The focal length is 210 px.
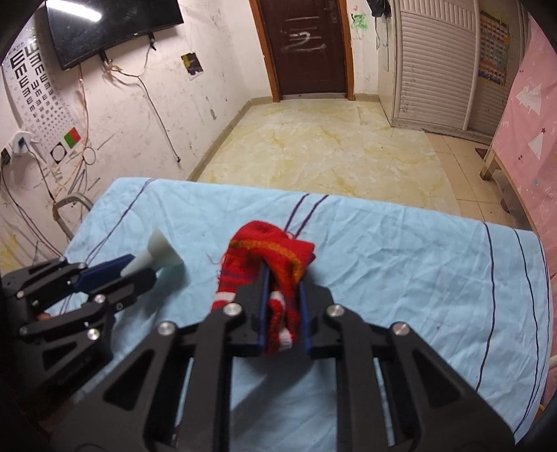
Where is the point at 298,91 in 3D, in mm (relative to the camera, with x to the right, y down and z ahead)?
(187, -1429, 2086)

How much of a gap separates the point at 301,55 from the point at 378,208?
231.5 centimetres

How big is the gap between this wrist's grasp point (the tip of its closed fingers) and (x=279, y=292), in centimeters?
2.9

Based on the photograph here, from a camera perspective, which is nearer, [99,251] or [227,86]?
[99,251]

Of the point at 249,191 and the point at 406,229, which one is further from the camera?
the point at 249,191

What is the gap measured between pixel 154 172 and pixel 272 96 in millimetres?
1685

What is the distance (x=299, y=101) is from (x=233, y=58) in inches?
34.60

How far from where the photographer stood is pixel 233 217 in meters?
0.175

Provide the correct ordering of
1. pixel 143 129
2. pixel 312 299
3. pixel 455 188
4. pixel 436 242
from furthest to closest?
1. pixel 455 188
2. pixel 143 129
3. pixel 436 242
4. pixel 312 299

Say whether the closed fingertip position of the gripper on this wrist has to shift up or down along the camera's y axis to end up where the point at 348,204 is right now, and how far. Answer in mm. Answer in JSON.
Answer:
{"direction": "up", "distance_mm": 48}

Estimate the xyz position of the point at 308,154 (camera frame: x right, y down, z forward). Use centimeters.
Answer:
(18.3, -45.4, 145.3)

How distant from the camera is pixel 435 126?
137.0 centimetres

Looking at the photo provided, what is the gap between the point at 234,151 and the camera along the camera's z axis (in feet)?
5.433

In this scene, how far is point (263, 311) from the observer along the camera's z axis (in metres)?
0.079

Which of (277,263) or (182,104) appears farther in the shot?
(182,104)

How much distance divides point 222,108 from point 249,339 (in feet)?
6.717

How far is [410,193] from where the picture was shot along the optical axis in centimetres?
108.8

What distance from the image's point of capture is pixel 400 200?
1072 mm

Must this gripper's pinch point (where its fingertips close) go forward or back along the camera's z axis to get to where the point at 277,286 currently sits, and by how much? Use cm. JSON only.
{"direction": "back", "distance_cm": 2.6}

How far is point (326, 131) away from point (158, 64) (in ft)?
4.448

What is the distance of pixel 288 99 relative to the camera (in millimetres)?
2175

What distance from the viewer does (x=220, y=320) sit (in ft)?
0.232

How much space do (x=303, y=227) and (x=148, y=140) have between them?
124.6cm

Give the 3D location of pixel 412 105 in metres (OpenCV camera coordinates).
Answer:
(1.054, -0.926, 1.323)

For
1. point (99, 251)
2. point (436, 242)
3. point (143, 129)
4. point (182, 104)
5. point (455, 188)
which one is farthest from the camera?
point (182, 104)

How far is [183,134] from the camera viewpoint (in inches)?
50.91

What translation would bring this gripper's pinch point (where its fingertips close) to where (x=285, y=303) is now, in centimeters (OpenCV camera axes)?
(0.1, 0.4, -3.2)
